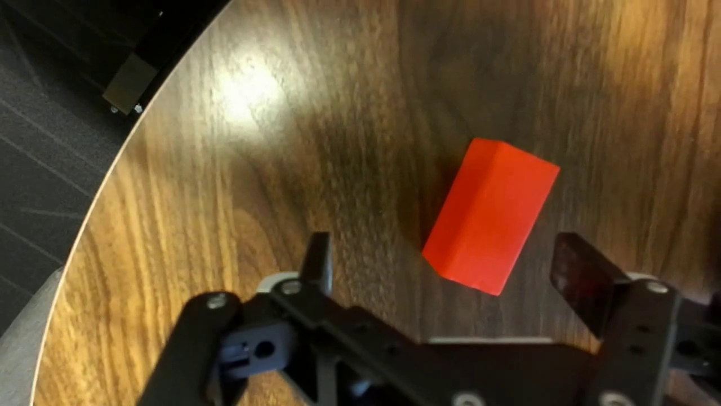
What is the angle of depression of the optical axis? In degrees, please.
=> 78 degrees
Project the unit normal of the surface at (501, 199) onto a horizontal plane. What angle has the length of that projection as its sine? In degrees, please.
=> 1 degree
